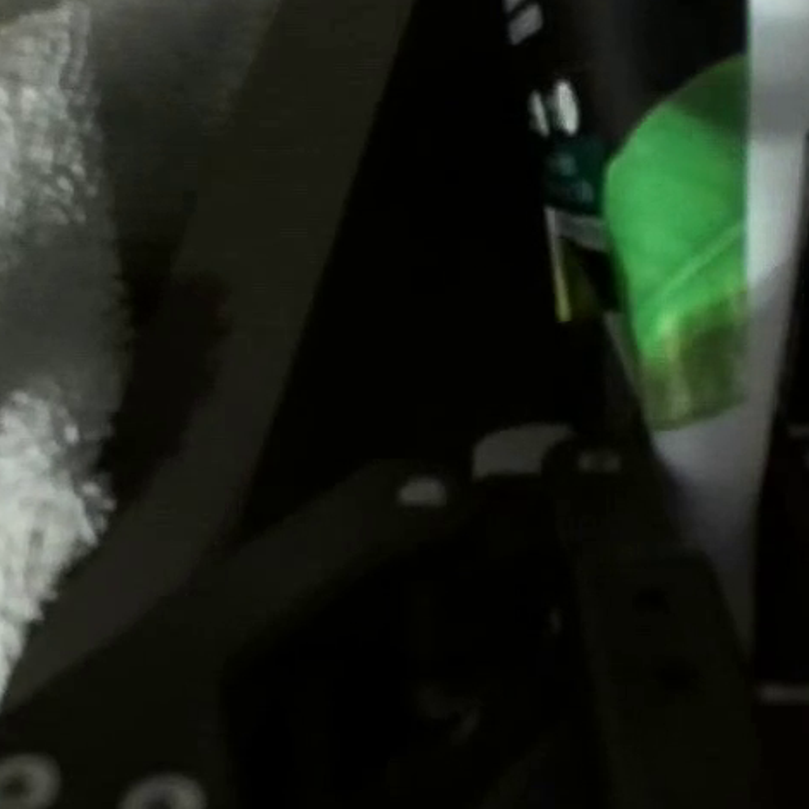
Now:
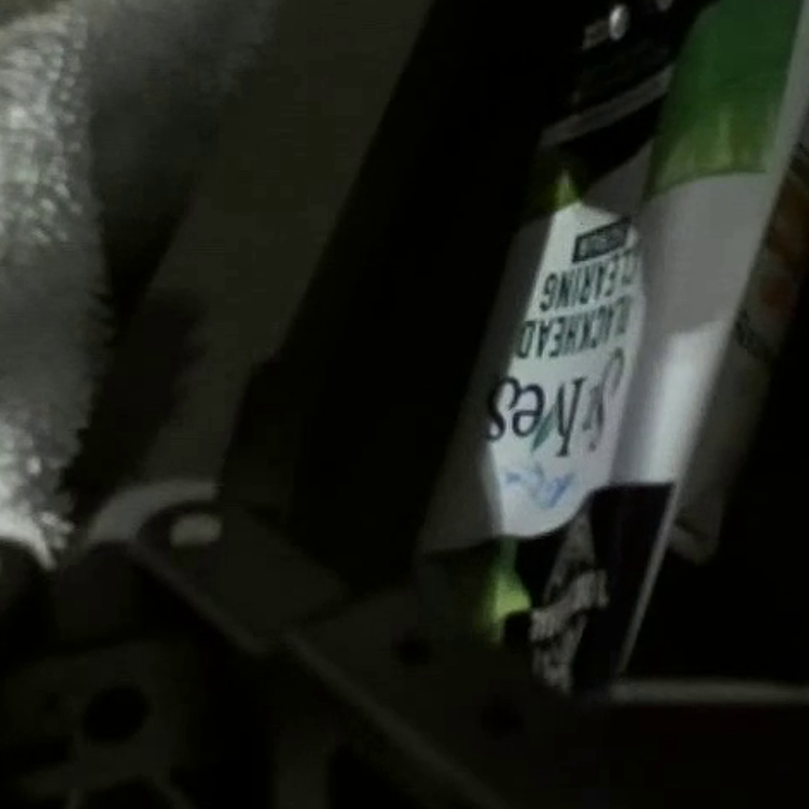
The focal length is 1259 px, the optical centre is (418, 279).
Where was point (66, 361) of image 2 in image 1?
[92, 347]
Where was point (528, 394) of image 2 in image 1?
moved
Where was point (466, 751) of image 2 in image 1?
on the gripper
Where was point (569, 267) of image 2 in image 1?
moved
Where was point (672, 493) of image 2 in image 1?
moved
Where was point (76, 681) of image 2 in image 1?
on the gripper
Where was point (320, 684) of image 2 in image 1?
on the gripper
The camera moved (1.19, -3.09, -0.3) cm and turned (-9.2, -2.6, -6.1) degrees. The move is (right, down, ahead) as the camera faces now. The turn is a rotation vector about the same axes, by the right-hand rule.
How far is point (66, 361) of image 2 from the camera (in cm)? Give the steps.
In image 1: (92, 347)
Lens distortion: small
Corrected for the turn = (92, 347) rotated by (9.2, 2.6, 6.1) degrees = (156, 113)
Parallax in y = 113 - 361 = -248 px
Pixels from centre = 113 - 279 = -166 px
Depth = (focal length × move down - pixels from centre × move ahead) / parallax = (1259 × (-3.09) - (-166) × (-0.3)) / (-248) = (-3890.31 - 49.8) / (-248) = -3940.11 / (-248) = 15.9 cm
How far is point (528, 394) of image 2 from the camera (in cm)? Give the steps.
In image 1: it moved, so can't triangulate
Estimated depth ≈ 18.8 cm
